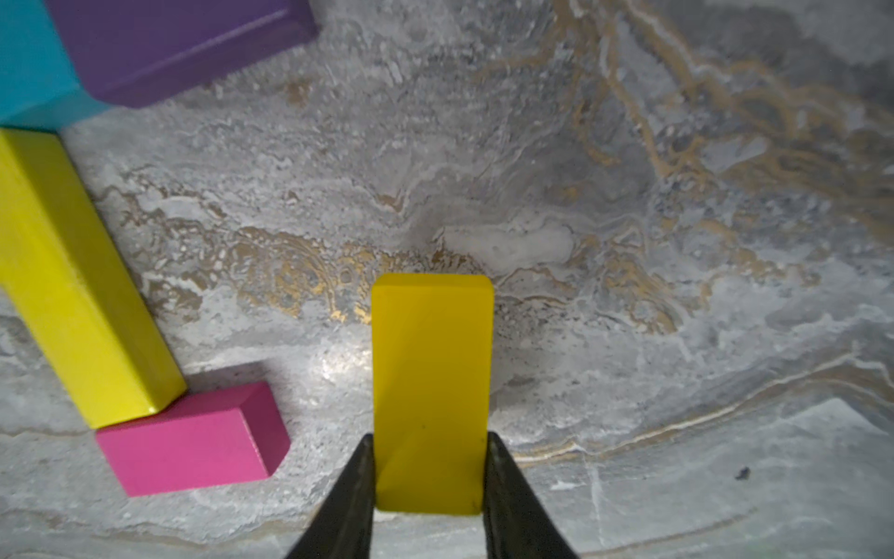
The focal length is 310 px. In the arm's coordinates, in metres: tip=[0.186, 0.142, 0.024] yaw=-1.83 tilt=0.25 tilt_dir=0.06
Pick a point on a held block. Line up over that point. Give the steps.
Held block: at (431, 368)
Spot straight below the gripper: (436, 452)
Offset right in the image ≈ -0.001 m
Offset up in the image ≈ 0.032 m
Image right, in the arm's axes = (cos(yaw), sin(yaw)) = (cos(-1.83), sin(-1.83)) = (-0.256, -0.967)
Image up, in the arm's axes = (-sin(yaw), cos(yaw)) = (0.967, -0.256)
Move = offset right × image right + offset up × image up = -0.001 × (-0.256, -0.967) + 0.032 × (0.967, -0.256) = (0.031, -0.007) m
Target = tip + move = (0.186, 0.142) + (0.031, -0.007) = (0.217, 0.135) m
Length of the move = √(0.031² + (-0.007)²) = 0.032 m
Lined up to begin with (within 0.02 m)? 0.032 ≥ 0.02, so no
